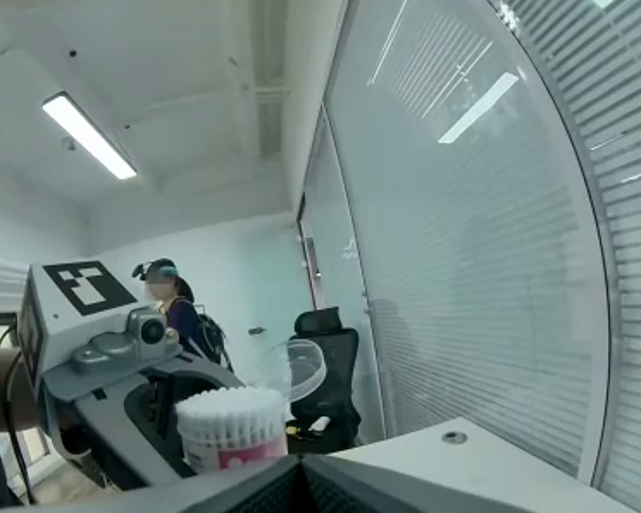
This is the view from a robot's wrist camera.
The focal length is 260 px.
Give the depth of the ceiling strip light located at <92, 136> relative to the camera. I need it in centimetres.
Somewhere near 165.6 centimetres.

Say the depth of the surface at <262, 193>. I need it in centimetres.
Somewhere near 359.5 centimetres.

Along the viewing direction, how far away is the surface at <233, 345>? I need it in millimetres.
I'd say 3002 millimetres.

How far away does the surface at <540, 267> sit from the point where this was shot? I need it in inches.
It's roughly 16.9 inches from the lens.

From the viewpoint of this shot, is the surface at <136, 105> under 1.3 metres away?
No

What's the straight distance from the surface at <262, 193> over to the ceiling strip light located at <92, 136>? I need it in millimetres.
About 2173 millimetres, straight-line.

